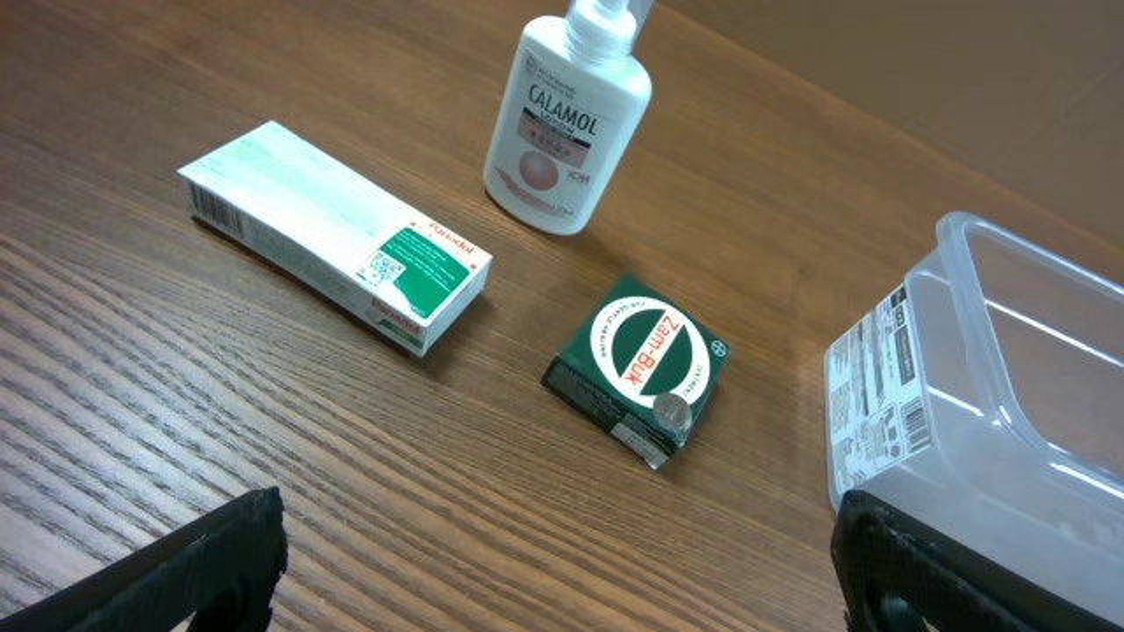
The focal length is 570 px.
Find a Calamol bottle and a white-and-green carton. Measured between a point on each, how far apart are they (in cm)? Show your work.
Calamol bottle: at (580, 85), depth ≈ 23.9 cm
White-and-green carton: at (274, 192), depth ≈ 23.2 cm
Difference across the image ≈ 13.3 cm
Depth difference = 23.9 − 23.2 = 0.7 cm
Total distance = √(difference across the image² + depth difference²) = √(13.3² + 0.7²) = 13.3 cm
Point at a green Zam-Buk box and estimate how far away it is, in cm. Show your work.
Position in the image: (634, 371)
Opposite edges: (583, 324), (699, 413)
Span in pixels = √((699 − 583)² + (413 − 324)²) = 146 px
Real span ≈ 6.1 cm
Depth = focal length × real span / span in pixels = 570 × 6.1 / 146 = 23.8 cm
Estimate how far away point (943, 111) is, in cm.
53.4
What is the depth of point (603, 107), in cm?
24.4
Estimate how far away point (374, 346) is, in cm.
23.5
